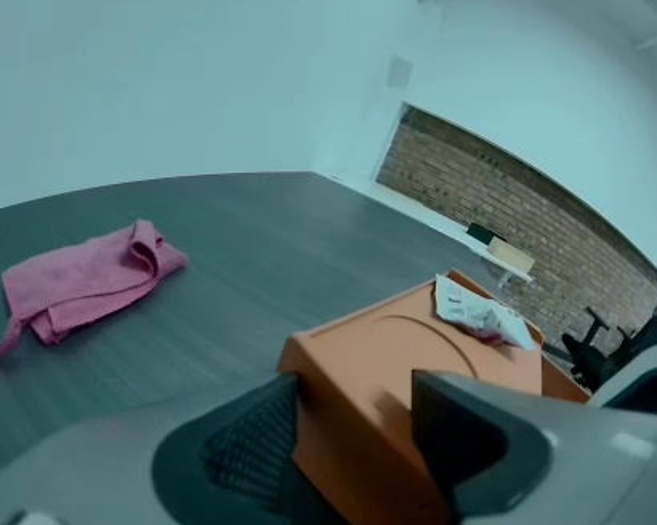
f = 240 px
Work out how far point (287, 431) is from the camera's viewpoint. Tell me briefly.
About 83 millimeters from the camera.
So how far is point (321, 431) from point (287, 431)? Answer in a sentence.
The distance is about 36 millimeters.
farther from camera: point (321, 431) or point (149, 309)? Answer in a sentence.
Point (149, 309) is more distant.
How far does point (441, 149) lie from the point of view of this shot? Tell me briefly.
1550 millimeters.
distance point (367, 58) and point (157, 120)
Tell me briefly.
About 1023 millimeters, straight-line.
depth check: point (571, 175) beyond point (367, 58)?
yes
